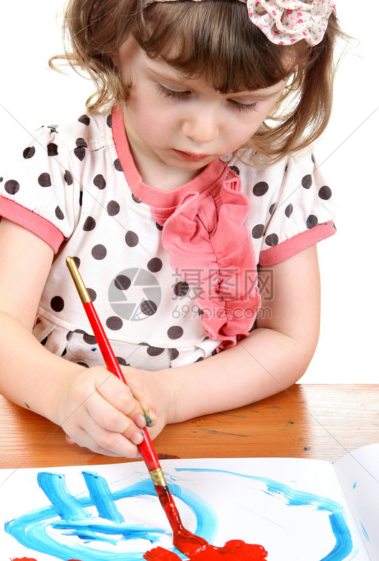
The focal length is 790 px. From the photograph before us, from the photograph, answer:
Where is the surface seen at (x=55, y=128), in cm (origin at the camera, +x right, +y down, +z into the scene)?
(-17, -19, 101)

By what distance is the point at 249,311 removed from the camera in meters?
1.04

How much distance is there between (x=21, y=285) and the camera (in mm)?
942

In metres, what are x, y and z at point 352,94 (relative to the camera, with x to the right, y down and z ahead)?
(0.27, -0.31, 1.33)

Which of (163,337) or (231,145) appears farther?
(163,337)

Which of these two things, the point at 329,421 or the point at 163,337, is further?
the point at 163,337

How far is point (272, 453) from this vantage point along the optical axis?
0.81 m

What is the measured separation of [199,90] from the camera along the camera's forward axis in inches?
32.4

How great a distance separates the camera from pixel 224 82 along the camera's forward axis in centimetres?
80

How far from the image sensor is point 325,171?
1.09 metres

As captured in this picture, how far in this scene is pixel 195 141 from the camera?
0.86 metres

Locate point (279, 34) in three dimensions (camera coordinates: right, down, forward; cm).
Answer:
(9, -25, 80)

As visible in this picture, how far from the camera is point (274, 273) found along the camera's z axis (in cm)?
105

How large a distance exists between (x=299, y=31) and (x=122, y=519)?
19.7 inches

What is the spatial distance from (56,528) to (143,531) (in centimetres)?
7

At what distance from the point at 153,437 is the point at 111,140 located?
0.40 meters

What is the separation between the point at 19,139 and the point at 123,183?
0.18 metres

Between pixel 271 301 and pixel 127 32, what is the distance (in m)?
0.40

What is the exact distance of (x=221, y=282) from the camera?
104cm

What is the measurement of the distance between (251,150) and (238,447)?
0.41m
